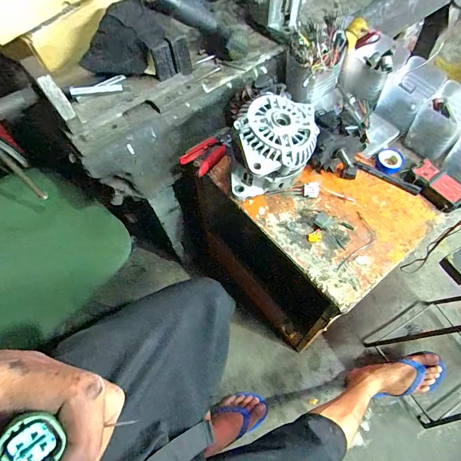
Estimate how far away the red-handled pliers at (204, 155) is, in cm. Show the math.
Edges: (185, 165), (228, 128)
Physical size across the view ~ 11.2 cm
Size in the image = sqrt((228 - 185)**2 + (165 - 128)**2) = 57 px
Focal length ~ 330 px
Distance from the camera = focal length * physical size / size in the image = 330 * 11.2 / 57 = 64.8 cm
